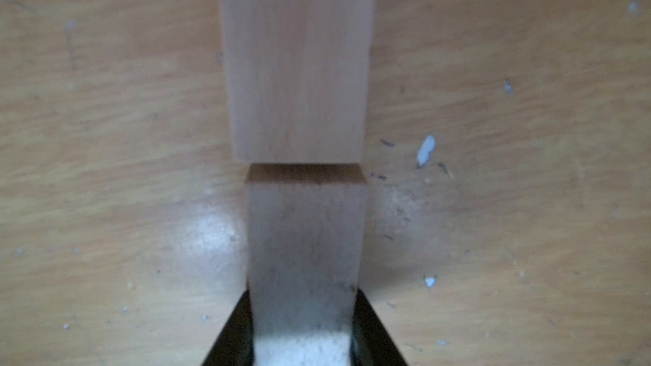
Question: Q: how far are the fingertips from the narrow pale plank at (x=294, y=322)? Answer in metres. Number only.
Answer: 0.020

